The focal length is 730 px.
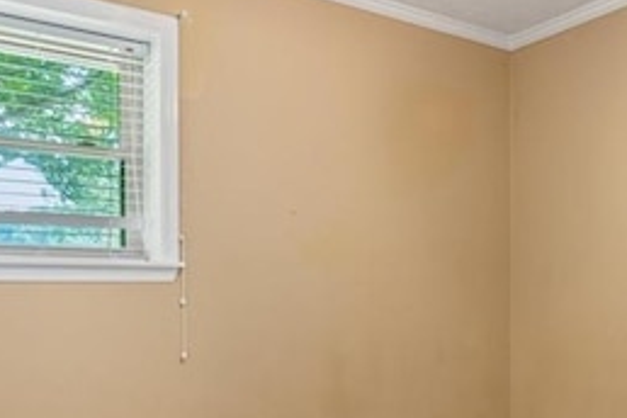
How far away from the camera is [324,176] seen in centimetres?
335

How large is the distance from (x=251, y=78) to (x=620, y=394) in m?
2.15

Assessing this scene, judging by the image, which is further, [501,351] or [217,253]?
[501,351]

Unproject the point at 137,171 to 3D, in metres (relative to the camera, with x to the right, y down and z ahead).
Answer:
(-0.65, -0.13, 3.05)

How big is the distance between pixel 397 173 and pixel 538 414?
56.8 inches

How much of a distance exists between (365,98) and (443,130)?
470 millimetres

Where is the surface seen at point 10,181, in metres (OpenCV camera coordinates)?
(-1.02, -0.08, 2.82)

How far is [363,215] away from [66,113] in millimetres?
1268

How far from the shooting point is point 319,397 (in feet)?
10.6

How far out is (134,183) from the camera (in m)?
3.05

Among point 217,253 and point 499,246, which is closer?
point 217,253

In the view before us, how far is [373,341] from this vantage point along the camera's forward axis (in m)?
3.39

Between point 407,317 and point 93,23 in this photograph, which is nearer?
point 93,23

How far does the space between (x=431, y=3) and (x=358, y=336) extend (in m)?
1.61

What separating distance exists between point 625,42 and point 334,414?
217cm

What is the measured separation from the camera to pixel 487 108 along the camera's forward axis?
3.86 m

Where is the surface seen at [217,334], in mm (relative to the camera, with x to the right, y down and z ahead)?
(-371, 516, 3048)

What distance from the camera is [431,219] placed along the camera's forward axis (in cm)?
362

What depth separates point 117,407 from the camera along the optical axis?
2.84 m

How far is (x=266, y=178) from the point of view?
322 centimetres

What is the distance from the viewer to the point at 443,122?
371 centimetres
